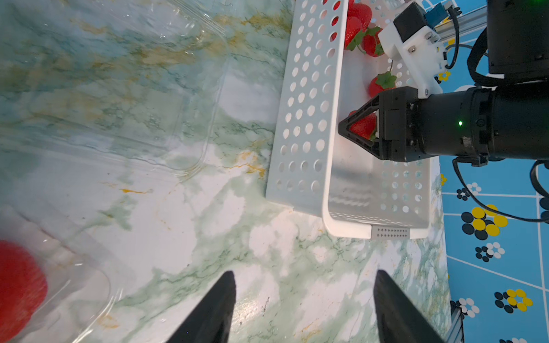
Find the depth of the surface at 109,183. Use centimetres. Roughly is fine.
16 centimetres.

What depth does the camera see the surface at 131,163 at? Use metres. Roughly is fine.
0.16 metres.

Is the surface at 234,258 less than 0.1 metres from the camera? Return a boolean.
False

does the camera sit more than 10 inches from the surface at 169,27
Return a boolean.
False

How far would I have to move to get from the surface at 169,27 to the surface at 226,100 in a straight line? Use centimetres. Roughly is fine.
6 centimetres.

